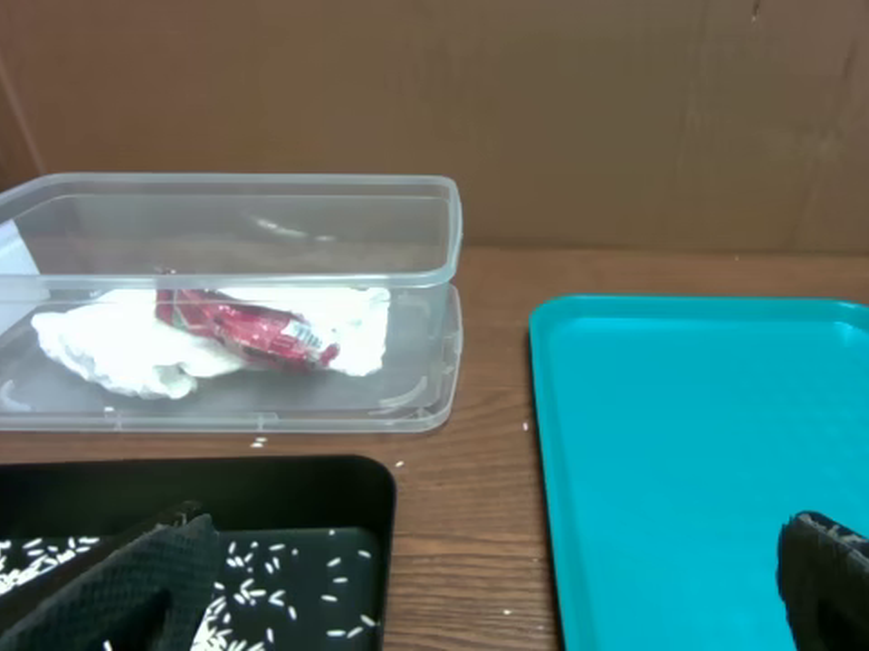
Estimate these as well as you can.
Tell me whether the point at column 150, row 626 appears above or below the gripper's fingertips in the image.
Below

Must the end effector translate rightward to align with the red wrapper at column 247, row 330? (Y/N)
N

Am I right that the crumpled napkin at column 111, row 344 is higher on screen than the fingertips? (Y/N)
Y

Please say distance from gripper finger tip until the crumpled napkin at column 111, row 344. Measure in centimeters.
Around 34.3 cm

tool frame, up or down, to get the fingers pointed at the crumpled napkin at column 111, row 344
Down

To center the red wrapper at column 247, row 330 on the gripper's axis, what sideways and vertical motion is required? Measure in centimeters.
14.6 cm to the left, then 7.7 cm down

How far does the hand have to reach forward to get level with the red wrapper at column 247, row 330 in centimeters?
Around 23.0 cm

